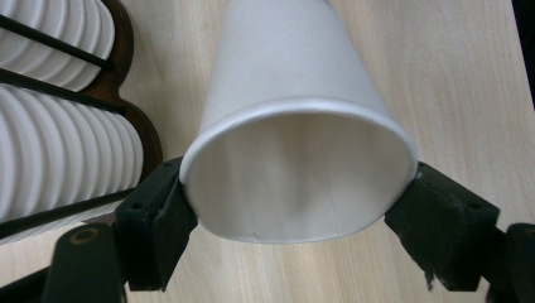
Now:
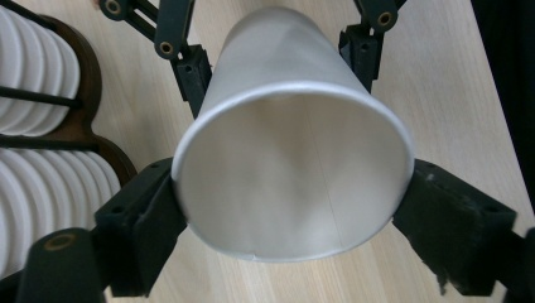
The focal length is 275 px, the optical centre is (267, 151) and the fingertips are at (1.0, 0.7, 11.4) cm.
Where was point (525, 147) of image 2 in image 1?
out of view
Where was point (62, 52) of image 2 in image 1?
[100, 12]
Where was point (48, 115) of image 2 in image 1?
[81, 72]
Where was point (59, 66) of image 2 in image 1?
[97, 25]
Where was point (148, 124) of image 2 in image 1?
[175, 93]
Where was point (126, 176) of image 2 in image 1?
[150, 141]
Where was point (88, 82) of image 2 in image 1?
[121, 46]
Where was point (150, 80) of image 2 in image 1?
[182, 49]
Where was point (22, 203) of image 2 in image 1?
[58, 152]
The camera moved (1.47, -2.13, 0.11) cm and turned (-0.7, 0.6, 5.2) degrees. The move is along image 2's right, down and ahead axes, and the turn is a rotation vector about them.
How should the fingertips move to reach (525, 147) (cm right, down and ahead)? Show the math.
In image 1: out of view, so can't triangulate
Depth by eye ~ 19.3 cm
Right of the camera ~ 18.3 cm
Down from the camera ~ -0.3 cm
From the fingertips = (right, down, depth) - fingertips = (18.3, -0.3, 19.3) - (1.0, 0.7, 11.4) = (17.3, -1.0, 7.9) cm
Between the fingers? no
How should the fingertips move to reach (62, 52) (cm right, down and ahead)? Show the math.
In image 1: (100, 12)
Lens distortion: small
With the camera's turn undone = (100, 12) rotated by (0.7, -0.6, -5.2) degrees = (83, 23)
Shift in y = 23 - 52 = -29 px
Pixels from centre = 23 - 151 = -128 px
Depth = (focal length * move down - pixels from centre * move ahead) / shift = (275 * (-2.13) - (-128) * 0.11) / (-29) = (-585.75 - (-14.08)) / (-29) = -571.67 / (-29) = 19.7 cm
Right of the camera ~ -14.9 cm
Down from the camera ~ -7.2 cm
From the fingertips = (right, down, depth) - fingertips = (-14.9, -7.2, 19.7) - (1.0, 0.7, 11.4) = (-15.9, -7.9, 8.3) cm
Between the fingers? no
